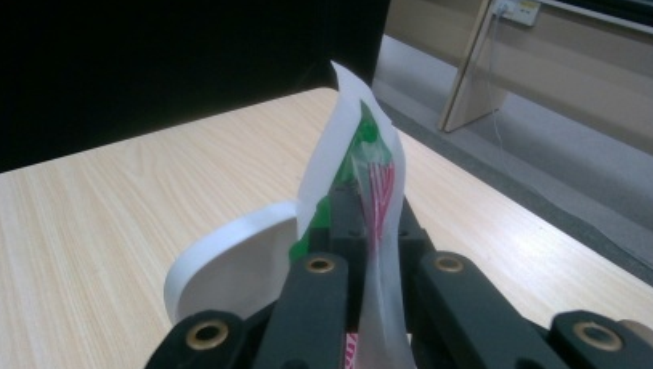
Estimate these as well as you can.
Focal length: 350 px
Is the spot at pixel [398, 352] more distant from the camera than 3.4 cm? Yes
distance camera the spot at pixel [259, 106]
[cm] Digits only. 55.7
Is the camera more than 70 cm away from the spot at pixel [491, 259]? No
